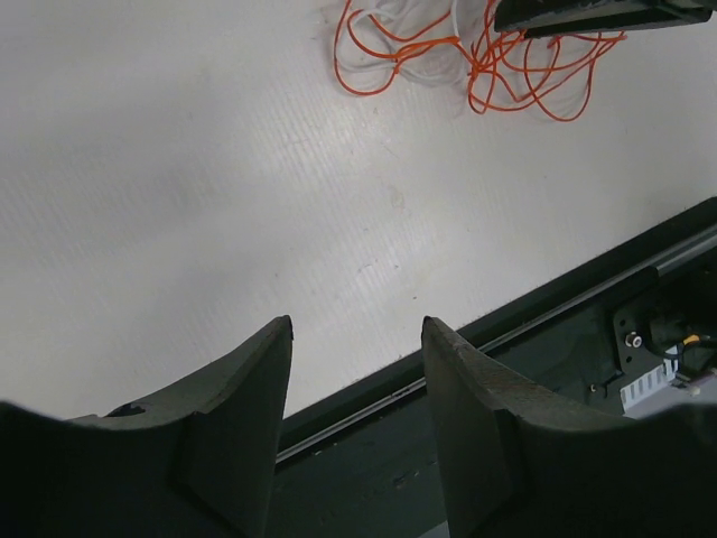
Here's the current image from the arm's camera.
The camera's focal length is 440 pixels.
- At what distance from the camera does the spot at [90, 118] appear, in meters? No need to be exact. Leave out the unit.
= 0.23
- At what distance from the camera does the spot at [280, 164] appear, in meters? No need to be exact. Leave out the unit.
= 0.27
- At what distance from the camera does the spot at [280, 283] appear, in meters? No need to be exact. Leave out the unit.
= 0.29
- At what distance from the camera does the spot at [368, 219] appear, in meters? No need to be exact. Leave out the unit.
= 0.29
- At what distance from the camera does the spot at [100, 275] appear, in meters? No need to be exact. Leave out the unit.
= 0.26
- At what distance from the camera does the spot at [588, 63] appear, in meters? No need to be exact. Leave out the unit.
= 0.31
